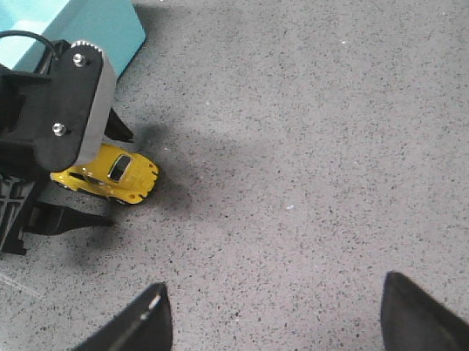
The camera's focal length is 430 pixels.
Query: Suppose the yellow beetle gets flicked horizontally so it crosses the whole picture before leaving. Does it go left or right?
A: right B: left
Result: A: right
Query: Should a stitched panorama frame go on the right or left edge to reveal more space on the yellow beetle's side of the gripper?
A: left B: right
Result: A: left
